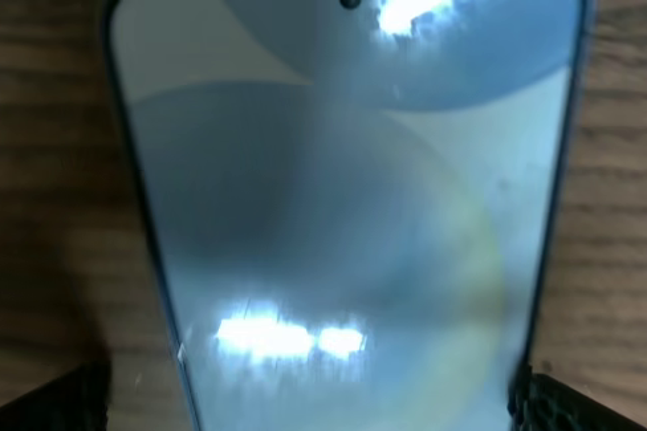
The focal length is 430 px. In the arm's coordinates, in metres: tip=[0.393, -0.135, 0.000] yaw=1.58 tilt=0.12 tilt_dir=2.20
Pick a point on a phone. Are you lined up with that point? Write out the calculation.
Phone: at (348, 125)
Going straight down, the gripper lands at: (309, 381)
Error right in the picture ≈ 0.007 m
Error up in the picture ≈ 0.057 m
Picture right, in the arm's axes = (cos(yaw), sin(yaw)) = (cos(1.58), sin(1.58)) = (-0.009, 1.000)
Picture up, in the arm's axes = (-sin(yaw), cos(yaw)) = (-1.000, -0.009)
Move = error right × picture right + error up × picture up = 0.007 × (-0.009, 1.000) + 0.057 × (-1.000, -0.009) = (-0.057, 0.006) m
Target = tip + move = (0.393, -0.135) + (-0.057, 0.006) = (0.336, -0.129) m
Length of the move = √((-0.057)² + 0.006²) = 0.057 m
Lined up (within 0.02 m)? 0.057 ≥ 0.02, so no
